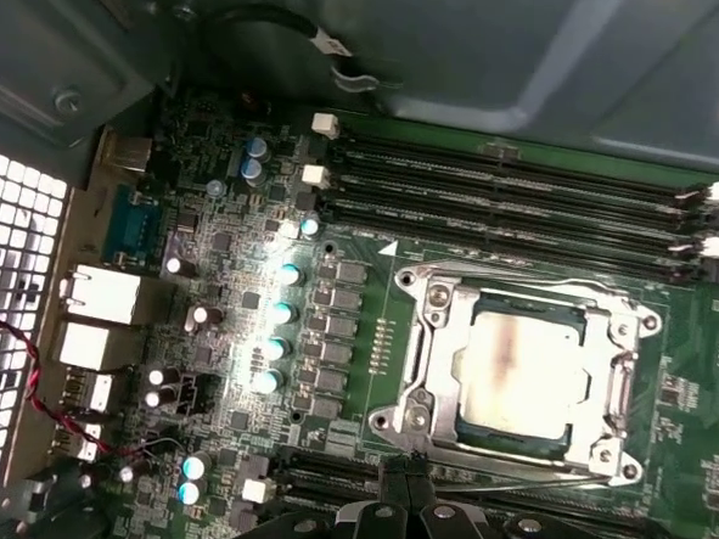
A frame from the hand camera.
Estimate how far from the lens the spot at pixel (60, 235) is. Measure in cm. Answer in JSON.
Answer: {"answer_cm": 16.0}
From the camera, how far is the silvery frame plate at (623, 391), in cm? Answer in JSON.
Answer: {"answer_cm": 17.4}
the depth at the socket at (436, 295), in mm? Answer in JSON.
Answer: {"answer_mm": 182}
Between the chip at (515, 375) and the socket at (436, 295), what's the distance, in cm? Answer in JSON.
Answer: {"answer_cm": 4.1}
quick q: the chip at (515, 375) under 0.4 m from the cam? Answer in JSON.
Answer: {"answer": true}
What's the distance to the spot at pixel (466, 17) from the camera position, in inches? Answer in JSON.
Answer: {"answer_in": 5.3}
